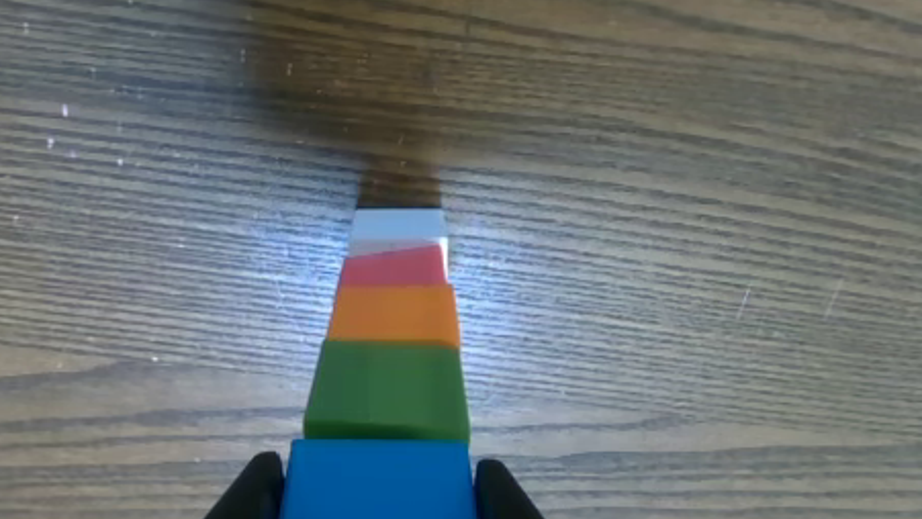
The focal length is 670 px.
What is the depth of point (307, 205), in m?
0.198
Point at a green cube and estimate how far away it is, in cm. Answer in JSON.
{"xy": [389, 385], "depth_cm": 11.3}
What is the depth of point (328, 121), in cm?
18.8
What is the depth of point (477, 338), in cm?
21.2
